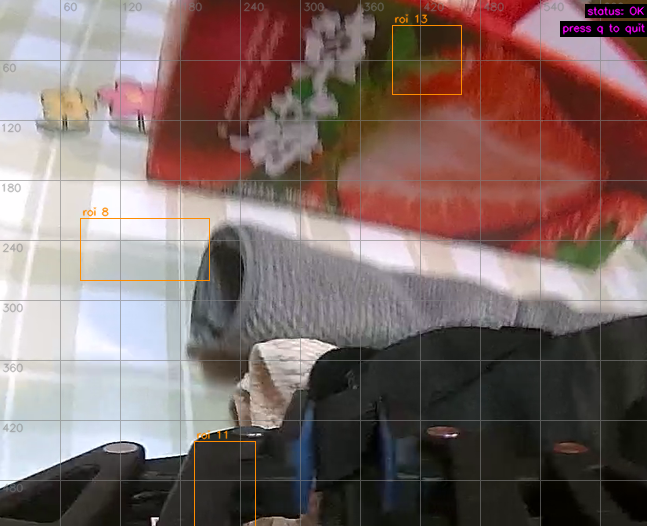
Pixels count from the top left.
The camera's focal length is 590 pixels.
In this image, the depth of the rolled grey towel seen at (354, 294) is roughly 0.217 metres.
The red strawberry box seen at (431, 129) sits 0.270 metres from the camera.
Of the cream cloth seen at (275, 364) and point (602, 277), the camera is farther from point (602, 277).
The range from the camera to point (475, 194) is 0.308 metres.
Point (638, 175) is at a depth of 0.311 metres.
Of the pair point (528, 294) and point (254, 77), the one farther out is point (528, 294).
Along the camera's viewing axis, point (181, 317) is 0.231 metres out.
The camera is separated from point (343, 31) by 0.226 metres.
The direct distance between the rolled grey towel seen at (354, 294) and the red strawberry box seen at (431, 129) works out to 0.100 metres.
